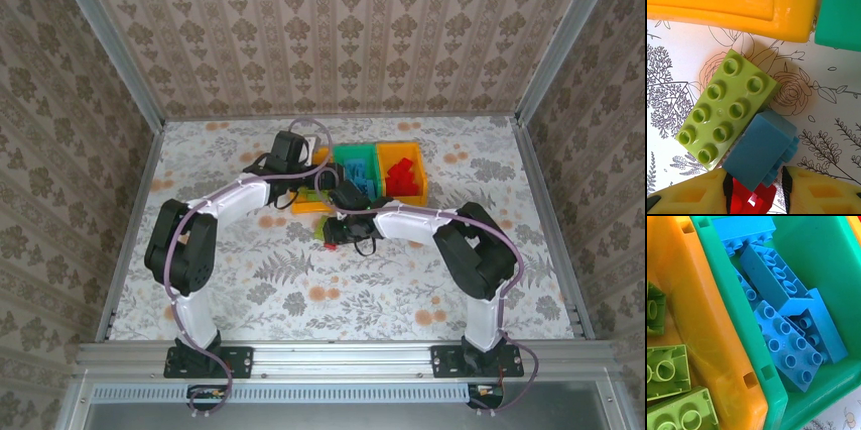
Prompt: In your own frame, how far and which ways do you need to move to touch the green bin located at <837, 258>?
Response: right 8.0 centimeters, then up 1.2 centimeters, then forward 12.6 centimeters

